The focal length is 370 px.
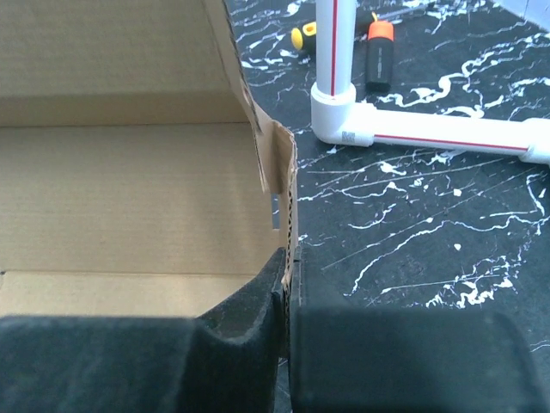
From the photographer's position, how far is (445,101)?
1.101ft

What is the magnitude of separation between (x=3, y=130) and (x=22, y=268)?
9.1 cm

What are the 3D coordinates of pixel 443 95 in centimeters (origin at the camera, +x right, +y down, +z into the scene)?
(16.0, -10.6, 34.1)

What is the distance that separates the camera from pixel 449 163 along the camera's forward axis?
287 millimetres

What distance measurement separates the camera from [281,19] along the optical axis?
17.61 inches

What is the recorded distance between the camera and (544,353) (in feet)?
0.639

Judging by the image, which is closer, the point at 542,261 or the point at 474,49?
the point at 542,261

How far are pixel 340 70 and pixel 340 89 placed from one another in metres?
0.015

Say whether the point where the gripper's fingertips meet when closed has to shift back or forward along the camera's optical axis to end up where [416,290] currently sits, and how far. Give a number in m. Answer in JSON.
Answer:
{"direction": "forward", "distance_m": 0.076}

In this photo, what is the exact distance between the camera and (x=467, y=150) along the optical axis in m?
0.281

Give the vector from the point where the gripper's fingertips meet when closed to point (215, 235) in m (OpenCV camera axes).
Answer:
(-0.041, -0.002, 0.075)

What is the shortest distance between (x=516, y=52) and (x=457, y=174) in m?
0.209

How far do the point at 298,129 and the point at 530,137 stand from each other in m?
0.183

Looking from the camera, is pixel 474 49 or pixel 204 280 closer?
pixel 204 280

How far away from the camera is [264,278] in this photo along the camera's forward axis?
0.106m

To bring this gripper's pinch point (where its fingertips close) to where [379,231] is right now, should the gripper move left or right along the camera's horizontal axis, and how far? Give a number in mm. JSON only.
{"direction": "right", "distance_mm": 66}

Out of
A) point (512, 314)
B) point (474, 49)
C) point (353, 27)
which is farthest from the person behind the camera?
point (474, 49)

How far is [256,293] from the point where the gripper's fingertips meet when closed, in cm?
5.7

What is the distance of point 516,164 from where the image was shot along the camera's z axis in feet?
0.919

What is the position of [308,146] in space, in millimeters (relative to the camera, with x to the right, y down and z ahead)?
(29, -50, 311)

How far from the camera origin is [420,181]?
27.9cm

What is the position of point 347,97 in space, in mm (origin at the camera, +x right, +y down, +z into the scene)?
(54, -80, 270)

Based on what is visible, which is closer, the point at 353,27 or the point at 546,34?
the point at 353,27

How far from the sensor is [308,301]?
0.085 m

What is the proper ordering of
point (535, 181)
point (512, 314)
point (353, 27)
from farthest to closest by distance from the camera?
point (535, 181) → point (353, 27) → point (512, 314)

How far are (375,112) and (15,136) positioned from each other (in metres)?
0.238

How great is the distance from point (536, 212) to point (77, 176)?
0.306m
